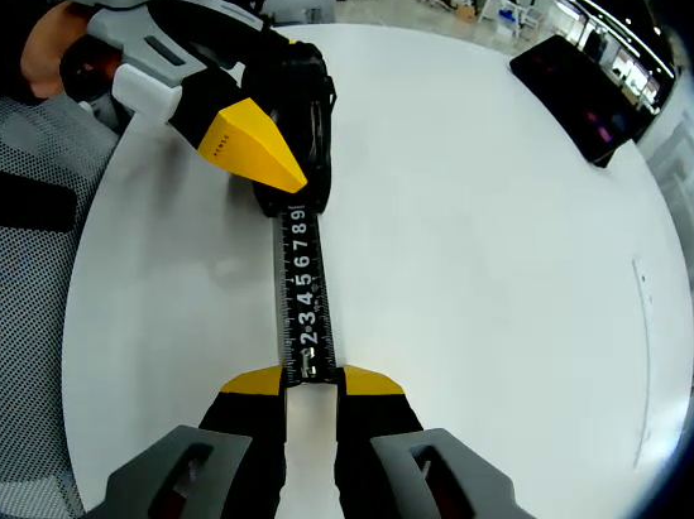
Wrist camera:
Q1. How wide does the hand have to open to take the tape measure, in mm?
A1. Best guess: 22 mm.

